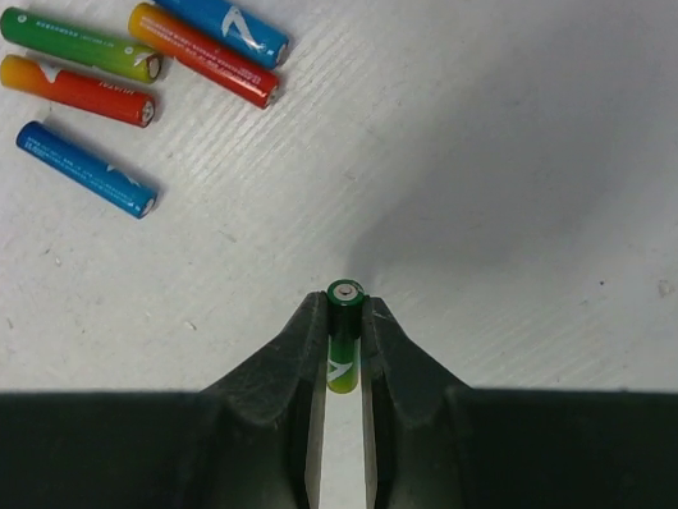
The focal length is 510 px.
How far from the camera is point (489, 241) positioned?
0.16 m

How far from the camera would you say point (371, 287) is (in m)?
0.17

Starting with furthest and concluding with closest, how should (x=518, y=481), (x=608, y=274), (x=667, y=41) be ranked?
(x=608, y=274) > (x=667, y=41) > (x=518, y=481)

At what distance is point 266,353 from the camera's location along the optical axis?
3.82 inches

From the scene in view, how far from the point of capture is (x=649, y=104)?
13.6cm

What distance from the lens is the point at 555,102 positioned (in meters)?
0.14

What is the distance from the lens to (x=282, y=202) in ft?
0.53

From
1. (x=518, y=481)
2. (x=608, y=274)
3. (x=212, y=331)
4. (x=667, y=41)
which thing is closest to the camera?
(x=518, y=481)

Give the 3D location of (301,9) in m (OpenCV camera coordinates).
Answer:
(-0.010, -0.068, 0.138)

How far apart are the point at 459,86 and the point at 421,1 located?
0.03 m

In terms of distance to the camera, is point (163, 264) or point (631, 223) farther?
point (163, 264)

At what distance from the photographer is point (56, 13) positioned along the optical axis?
0.480 feet

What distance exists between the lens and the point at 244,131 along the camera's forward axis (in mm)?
153

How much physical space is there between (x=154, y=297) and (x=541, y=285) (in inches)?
5.22

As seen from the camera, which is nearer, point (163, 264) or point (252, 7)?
point (252, 7)

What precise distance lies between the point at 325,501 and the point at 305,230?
11.9 centimetres

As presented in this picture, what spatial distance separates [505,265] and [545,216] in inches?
0.77

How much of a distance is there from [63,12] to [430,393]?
149mm

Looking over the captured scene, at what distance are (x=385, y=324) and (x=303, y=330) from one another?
1.9 centimetres

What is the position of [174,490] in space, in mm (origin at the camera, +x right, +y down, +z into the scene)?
(-10, 14, 30)

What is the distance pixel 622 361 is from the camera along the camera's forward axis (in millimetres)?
168

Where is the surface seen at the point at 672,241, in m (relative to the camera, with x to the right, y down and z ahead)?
(0.102, -0.004, 0.150)

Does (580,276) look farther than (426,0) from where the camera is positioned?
Yes
